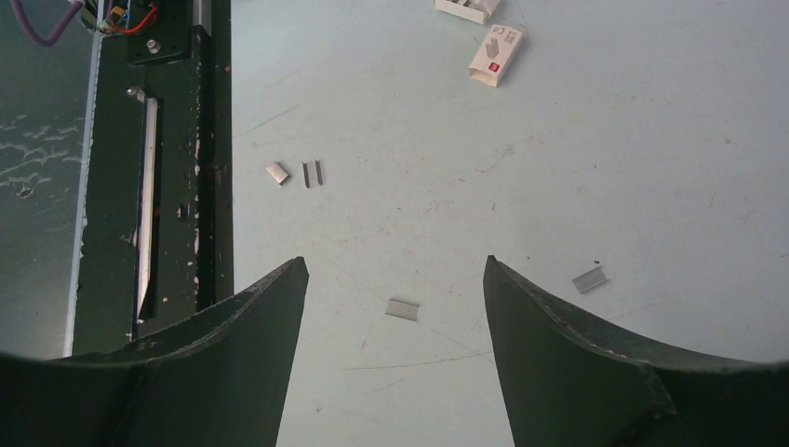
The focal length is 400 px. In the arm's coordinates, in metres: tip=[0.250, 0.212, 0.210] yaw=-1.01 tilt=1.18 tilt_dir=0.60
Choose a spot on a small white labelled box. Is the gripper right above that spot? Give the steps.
Small white labelled box: pixel (494, 56)
Spot straight below the gripper: (418, 309)
Gap right in the image ≈ 0.076 m
Gap up in the image ≈ 0.231 m
Image right, in the arm's axes = (cos(yaw), sin(yaw)) = (cos(-1.01), sin(-1.01)) = (0.532, -0.847)
Image up, in the arm's axes = (-sin(yaw), cos(yaw)) = (0.847, 0.532)
Move = gap right · image right + gap up · image up = 0.076 · (0.532, -0.847) + 0.231 · (0.847, 0.532) = (0.236, 0.059) m
New position = tip + move = (0.250, 0.212) + (0.236, 0.059) = (0.486, 0.271) m
Distance to move = √(0.236² + 0.059²) = 0.243 m
Lined up (within 0.02 m)? 0.243 ≥ 0.02, so no
